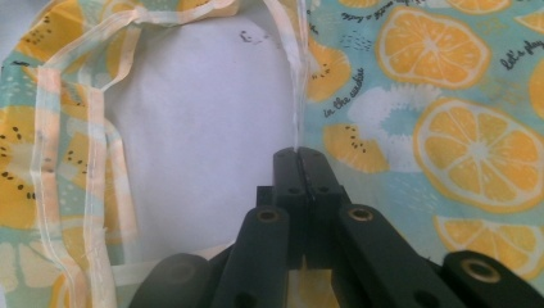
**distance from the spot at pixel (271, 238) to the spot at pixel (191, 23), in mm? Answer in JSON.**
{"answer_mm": 149}

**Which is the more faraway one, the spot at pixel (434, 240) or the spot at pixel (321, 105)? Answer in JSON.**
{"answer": "spot at pixel (321, 105)"}

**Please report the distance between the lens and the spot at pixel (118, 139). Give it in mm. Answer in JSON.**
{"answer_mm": 125}

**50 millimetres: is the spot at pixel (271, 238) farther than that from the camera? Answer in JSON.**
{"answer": true}

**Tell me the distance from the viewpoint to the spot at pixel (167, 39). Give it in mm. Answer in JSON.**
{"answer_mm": 160}

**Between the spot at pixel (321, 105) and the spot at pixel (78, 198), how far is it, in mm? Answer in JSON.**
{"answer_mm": 105}

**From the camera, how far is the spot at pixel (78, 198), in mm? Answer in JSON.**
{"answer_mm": 104}

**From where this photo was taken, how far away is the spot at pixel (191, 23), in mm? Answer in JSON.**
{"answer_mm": 165}

